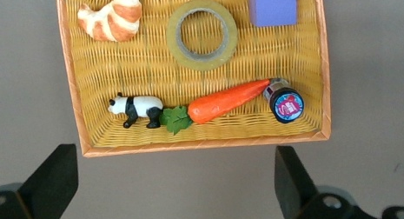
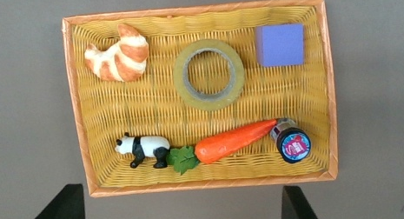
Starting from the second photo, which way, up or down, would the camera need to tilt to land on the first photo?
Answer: down
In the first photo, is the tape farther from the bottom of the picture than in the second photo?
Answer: yes
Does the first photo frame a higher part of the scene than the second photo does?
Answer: no
